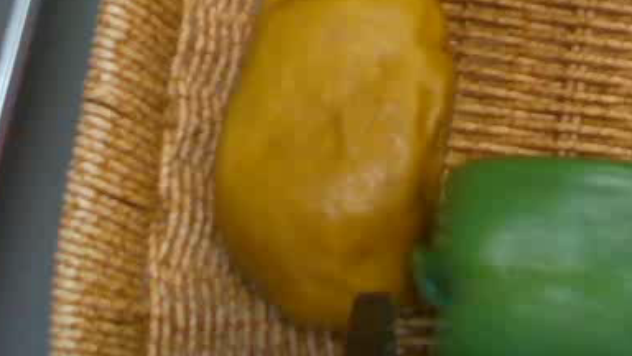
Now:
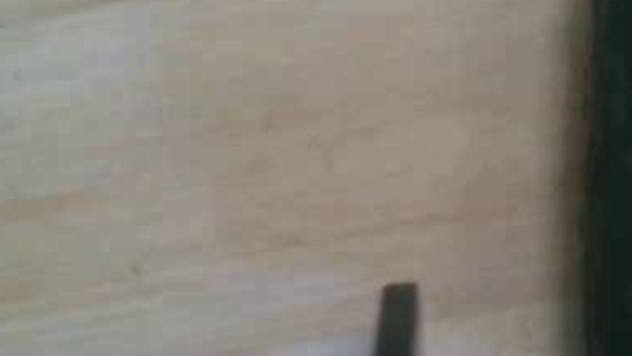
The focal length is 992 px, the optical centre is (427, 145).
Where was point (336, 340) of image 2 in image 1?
out of view
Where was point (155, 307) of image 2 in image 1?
out of view
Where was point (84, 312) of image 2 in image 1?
out of view
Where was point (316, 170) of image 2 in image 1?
out of view
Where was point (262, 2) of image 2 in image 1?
out of view
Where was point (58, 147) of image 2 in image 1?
out of view
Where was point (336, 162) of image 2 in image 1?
out of view
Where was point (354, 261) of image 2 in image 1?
out of view
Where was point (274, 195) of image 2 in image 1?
out of view
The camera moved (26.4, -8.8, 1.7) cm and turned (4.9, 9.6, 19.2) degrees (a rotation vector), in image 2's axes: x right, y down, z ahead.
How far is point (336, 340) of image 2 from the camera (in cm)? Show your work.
In image 1: out of view, so can't triangulate
Estimated depth ≈ 23.2 cm
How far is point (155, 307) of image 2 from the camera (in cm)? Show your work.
In image 1: out of view, so can't triangulate
Estimated depth ≈ 23.9 cm
